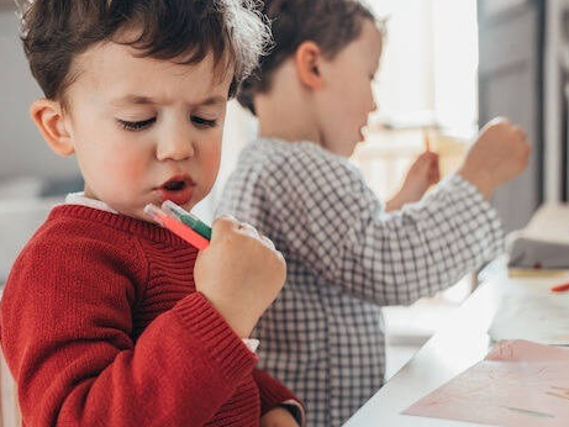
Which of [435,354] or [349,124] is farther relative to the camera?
[349,124]

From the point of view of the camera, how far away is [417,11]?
409cm

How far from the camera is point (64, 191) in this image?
1.73 m

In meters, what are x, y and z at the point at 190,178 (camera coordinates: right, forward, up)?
(-0.07, 0.58, 0.03)

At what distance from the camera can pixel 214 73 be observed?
0.58 m

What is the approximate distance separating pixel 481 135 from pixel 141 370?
2.09 ft

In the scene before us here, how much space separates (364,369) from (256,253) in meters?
0.44

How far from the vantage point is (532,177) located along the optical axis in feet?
7.83

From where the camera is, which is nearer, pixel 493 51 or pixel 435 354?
pixel 435 354

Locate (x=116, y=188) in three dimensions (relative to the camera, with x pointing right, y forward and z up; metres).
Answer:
(-0.12, 0.57, 0.02)

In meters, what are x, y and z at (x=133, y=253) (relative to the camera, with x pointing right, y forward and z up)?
(-0.11, 0.57, -0.03)

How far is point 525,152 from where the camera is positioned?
3.22 feet

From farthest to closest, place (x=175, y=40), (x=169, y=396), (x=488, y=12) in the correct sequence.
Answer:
(x=488, y=12)
(x=175, y=40)
(x=169, y=396)

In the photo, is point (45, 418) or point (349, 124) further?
point (349, 124)

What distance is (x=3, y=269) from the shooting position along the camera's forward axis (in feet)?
4.68

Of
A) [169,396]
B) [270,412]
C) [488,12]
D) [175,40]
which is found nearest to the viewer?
[169,396]

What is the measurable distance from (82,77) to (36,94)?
55.3 inches

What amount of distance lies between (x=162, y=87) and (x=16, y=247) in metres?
1.01

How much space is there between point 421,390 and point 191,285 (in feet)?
0.62

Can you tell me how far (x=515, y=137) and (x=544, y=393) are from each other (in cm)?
51

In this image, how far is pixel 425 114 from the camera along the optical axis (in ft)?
13.1

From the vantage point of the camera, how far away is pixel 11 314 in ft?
1.70

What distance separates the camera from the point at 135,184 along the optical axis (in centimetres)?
57
